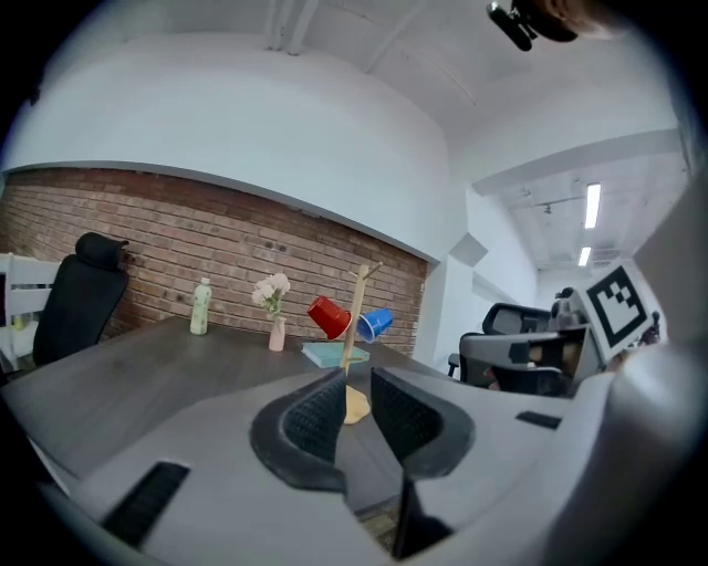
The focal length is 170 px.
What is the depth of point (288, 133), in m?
0.69
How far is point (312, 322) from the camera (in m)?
0.89
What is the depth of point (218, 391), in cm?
26.3
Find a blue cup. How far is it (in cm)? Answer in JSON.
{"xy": [372, 325], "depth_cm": 36.8}
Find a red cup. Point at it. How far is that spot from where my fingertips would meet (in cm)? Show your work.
Where the fingertips would meet: at (366, 359), depth ≈ 11.0 cm
Red cup: at (330, 317), depth ≈ 32.6 cm
Ahead = object depth - fingertip depth = 32.6 - 11.0 = 21.6 cm
Right of the fingertips ≈ -5.8 cm
Down from the fingertips ≈ 1.6 cm
Total distance = √(ahead² + right² + down²) = √(21.6² + (-5.8)² + 1.6²) = 22.4 cm
